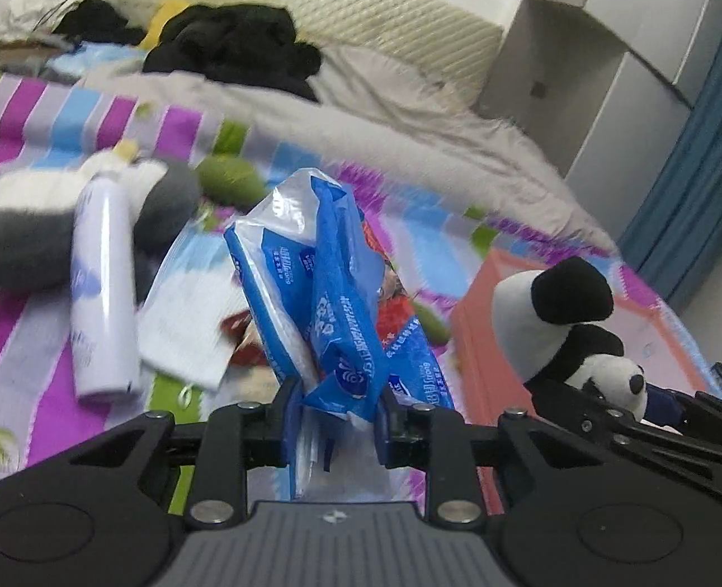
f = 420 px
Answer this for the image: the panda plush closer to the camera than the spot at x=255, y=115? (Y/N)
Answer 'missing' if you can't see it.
Y
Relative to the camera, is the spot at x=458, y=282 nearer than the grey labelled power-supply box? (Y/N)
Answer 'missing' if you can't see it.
missing
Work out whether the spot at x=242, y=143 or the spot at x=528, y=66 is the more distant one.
the spot at x=528, y=66
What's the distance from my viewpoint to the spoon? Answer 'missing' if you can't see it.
missing
